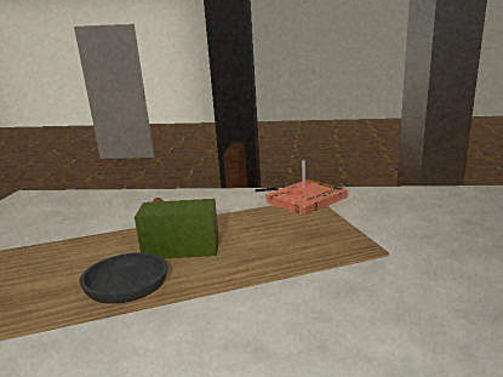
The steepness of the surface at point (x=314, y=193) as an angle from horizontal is 0°.
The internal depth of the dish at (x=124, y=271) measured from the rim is 1.3 centimetres.
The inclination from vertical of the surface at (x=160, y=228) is 0°.
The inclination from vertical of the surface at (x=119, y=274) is 89°.
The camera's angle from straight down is 71°.
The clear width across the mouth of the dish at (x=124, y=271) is 9.2 centimetres.
